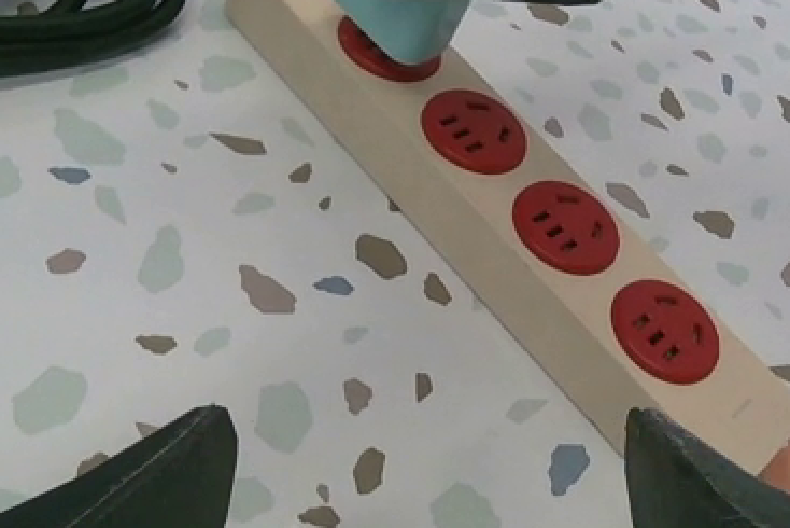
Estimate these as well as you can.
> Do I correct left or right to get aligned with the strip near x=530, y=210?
Right
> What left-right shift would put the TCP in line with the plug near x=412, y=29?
Left 10 mm
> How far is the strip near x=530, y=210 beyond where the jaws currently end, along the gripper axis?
115 mm
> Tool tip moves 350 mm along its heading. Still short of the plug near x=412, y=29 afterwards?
No
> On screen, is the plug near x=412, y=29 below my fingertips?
No
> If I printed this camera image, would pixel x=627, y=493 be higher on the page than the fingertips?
No
